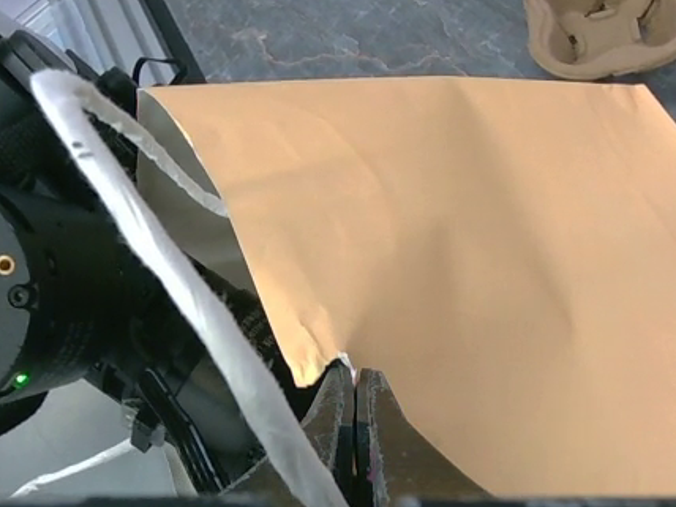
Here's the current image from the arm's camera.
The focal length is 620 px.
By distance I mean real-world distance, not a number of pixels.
distance between point (394, 157) and point (504, 22) = 30.8 cm
farther one between point (443, 340) and point (302, 321) = point (443, 340)
nearest pick (point (187, 446), point (504, 22)) = point (187, 446)
depth reading for point (394, 157) = 22.2 cm
3D dist point (443, 340) to point (302, 321) = 6.0 cm
line length point (187, 446) to point (310, 60) = 40.7 cm
distance camera to point (310, 60) = 53.2 cm
point (223, 11) depth from viewpoint = 59.0 cm
